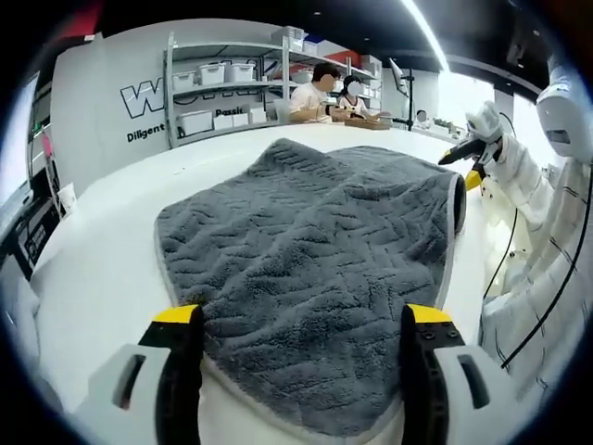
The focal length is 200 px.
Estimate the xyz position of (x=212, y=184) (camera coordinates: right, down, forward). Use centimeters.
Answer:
(-15.3, -6.5, 31.5)

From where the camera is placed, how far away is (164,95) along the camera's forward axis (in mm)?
1646

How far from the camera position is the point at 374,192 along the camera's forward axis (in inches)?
8.24

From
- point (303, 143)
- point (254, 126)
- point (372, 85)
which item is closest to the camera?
point (303, 143)

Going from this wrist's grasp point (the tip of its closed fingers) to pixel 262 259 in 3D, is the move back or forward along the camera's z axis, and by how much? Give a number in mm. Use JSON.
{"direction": "forward", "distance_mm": 21}

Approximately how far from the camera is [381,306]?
111mm

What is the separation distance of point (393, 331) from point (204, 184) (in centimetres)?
34.7

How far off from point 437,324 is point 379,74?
567.0 cm

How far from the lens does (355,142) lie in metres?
0.639

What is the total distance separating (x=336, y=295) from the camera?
11.9cm

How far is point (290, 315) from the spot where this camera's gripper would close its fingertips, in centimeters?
1.8

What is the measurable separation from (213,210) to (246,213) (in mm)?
43

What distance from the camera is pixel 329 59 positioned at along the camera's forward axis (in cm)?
252.2

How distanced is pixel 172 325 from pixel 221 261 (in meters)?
0.075

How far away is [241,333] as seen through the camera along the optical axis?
98mm

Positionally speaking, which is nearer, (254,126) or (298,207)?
(298,207)

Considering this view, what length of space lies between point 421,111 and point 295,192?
16.652 feet

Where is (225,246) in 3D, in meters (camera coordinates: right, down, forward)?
(-0.065, 0.022, 0.162)

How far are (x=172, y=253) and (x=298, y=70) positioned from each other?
3.764 m

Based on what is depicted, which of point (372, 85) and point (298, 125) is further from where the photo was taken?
point (372, 85)

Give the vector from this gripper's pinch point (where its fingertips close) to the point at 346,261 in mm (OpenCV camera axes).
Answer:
(38, -19, 22)

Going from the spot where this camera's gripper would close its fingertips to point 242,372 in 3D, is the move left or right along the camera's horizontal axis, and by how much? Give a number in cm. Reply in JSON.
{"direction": "left", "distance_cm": 2.9}

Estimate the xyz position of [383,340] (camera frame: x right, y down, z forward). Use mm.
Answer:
(48, 69, 91)

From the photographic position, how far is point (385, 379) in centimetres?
6.9

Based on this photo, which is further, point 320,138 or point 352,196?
point 320,138

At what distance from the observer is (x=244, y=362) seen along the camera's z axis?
8.3 centimetres

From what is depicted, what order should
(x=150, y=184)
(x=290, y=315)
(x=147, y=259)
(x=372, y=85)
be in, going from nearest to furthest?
(x=290, y=315) < (x=147, y=259) < (x=150, y=184) < (x=372, y=85)
